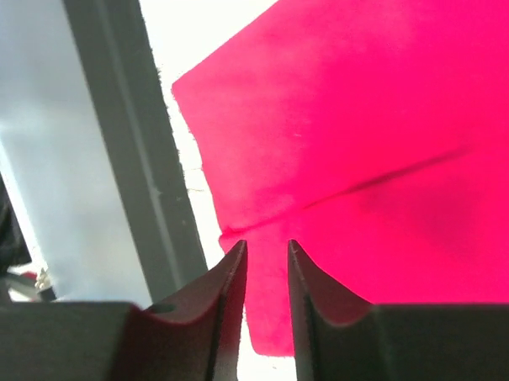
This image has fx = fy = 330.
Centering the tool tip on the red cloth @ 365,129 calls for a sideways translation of 53 mm right.
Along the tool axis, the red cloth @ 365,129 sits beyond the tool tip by 64 mm.
